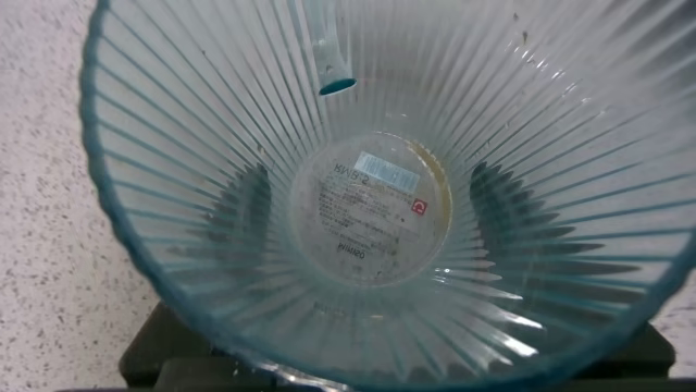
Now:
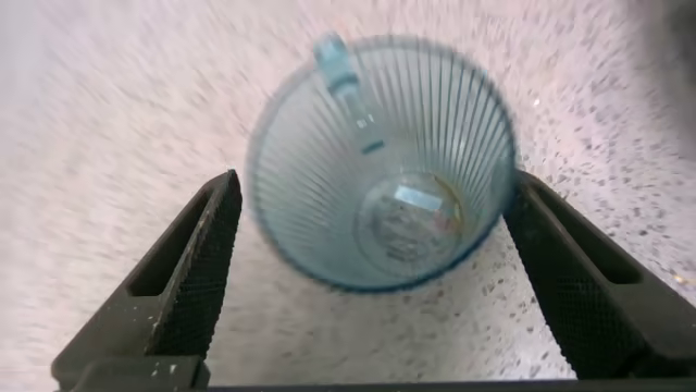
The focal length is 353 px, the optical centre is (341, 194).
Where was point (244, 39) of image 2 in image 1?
out of view
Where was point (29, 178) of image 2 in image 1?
out of view
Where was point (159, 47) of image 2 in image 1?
out of view
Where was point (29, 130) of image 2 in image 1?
out of view
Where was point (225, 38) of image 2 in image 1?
out of view
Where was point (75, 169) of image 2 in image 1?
out of view
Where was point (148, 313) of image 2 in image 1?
on the gripper
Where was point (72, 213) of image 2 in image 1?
out of view
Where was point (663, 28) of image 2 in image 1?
out of view
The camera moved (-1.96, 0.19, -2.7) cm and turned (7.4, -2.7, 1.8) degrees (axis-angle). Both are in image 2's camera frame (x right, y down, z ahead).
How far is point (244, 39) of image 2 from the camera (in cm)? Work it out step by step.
In image 1: out of view, so can't triangulate
Depth by eye ≈ 29.6 cm
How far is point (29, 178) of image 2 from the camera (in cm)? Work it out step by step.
In image 1: out of view, so can't triangulate
Depth by eye ≈ 31.8 cm
